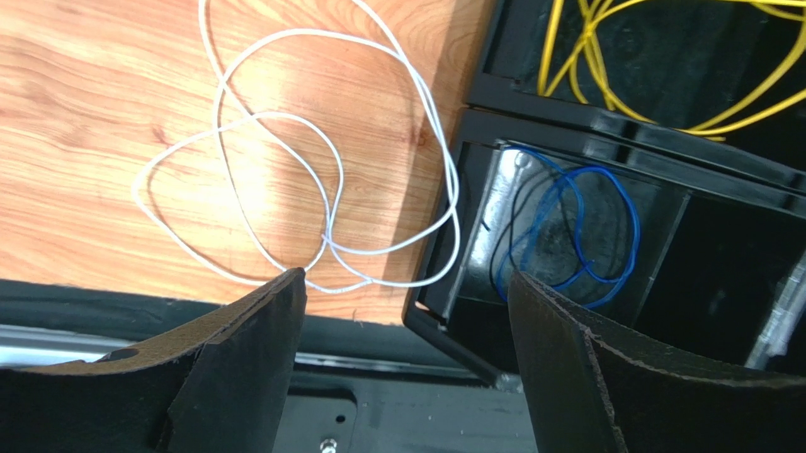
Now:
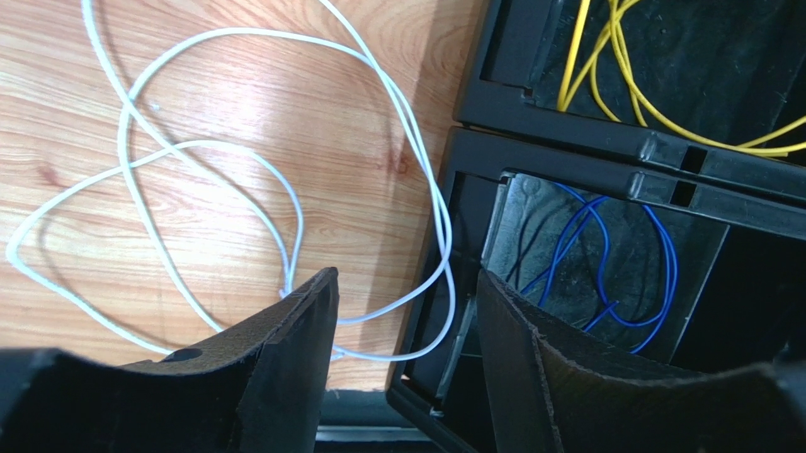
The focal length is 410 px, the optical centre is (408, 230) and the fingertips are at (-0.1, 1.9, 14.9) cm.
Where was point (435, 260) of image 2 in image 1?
[445, 209]
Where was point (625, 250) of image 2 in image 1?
[599, 217]
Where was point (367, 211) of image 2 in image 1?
[392, 174]
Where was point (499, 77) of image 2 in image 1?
[497, 71]
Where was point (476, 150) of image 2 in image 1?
[478, 124]
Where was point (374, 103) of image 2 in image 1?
[401, 90]
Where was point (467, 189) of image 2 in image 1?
[471, 155]
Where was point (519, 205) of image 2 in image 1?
[512, 175]
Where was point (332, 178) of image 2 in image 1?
[366, 147]
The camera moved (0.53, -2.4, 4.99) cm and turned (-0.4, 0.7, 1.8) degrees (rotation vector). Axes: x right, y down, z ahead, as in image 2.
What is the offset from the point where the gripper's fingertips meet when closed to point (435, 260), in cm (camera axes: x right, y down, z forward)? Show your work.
Same point in image 1: (445, 209)
Lens distortion: small
Without the rotation = (445, 209) rotated by (0.4, -0.7, -1.8) degrees = (439, 205)
Parallax in y = 205 - 260 = -55 px
Pixels from centre = 205 - 230 = -25 px
Depth = (focal length * move down - pixels from centre * move ahead) / parallax = (410 * (-2.4) - (-25) * 4.99) / (-55) = (-984 - (-124.75)) / (-55) = -859.25 / (-55) = 15.6 cm
Right of the camera = (x - centre x) * depth / focal length = (435 - 408) * 15.6 / 410 = 1.0 cm
Down from the camera = (y - centre y) * depth / focal length = (260 - 230) * 15.6 / 410 = 1.1 cm
From the fingertips = (right, down, depth) - fingertips = (1.0, 1.1, 15.6) - (-0.1, 1.9, 14.9) = (1.1, -0.8, 0.7) cm
If I closed now, would that point be between the fingertips? maybe
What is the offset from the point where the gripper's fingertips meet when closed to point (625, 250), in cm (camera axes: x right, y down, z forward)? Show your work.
Same point in image 1: (599, 217)
Lens distortion: small
Without the rotation = (599, 217) rotated by (0.4, -0.7, -1.8) degrees = (592, 208)
Parallax in y = 208 - 250 = -42 px
Pixels from centre = 208 - 230 = -22 px
Depth = (focal length * move down - pixels from centre * move ahead) / parallax = (410 * (-2.4) - (-22) * 4.99) / (-42) = (-984 - (-109.78)) / (-42) = -874.22 / (-42) = 20.8 cm
Right of the camera = (x - centre x) * depth / focal length = (625 - 408) * 20.8 / 410 = 11.0 cm
Down from the camera = (y - centre y) * depth / focal length = (250 - 230) * 20.8 / 410 = 1.0 cm
From the fingertips = (right, down, depth) - fingertips = (11.0, 1.0, 20.8) - (-0.1, 1.9, 14.9) = (11.1, -0.9, 5.9) cm
If I closed now, would that point be between the fingertips? no
